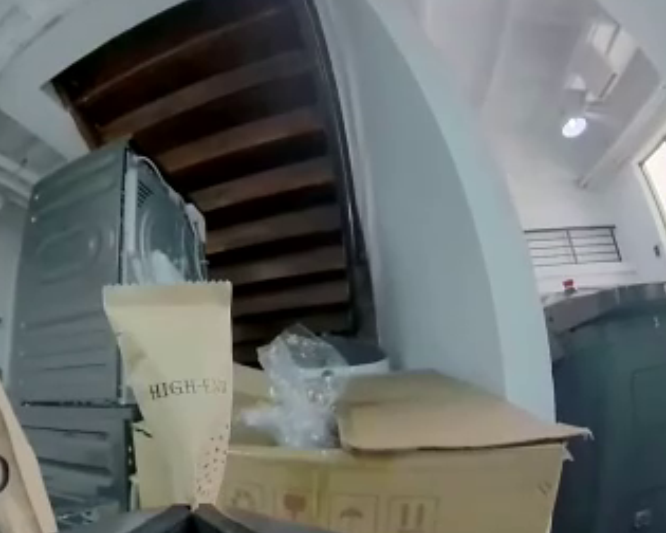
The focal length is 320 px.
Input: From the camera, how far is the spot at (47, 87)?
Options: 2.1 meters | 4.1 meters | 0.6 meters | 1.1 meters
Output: 1.1 meters
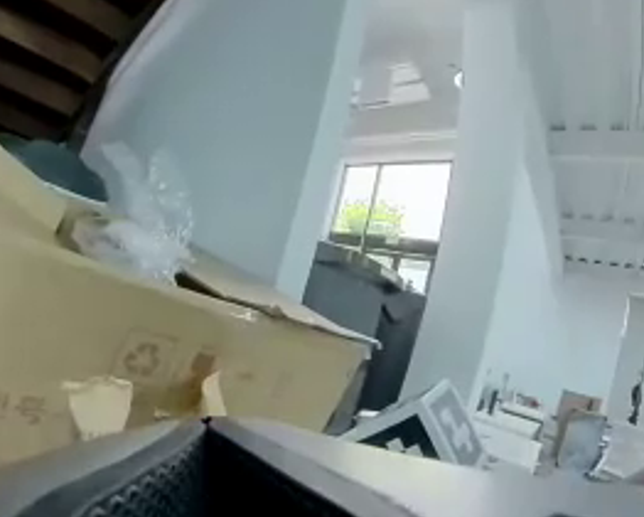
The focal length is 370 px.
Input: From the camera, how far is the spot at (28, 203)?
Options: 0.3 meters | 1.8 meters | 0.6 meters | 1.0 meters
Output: 0.6 meters
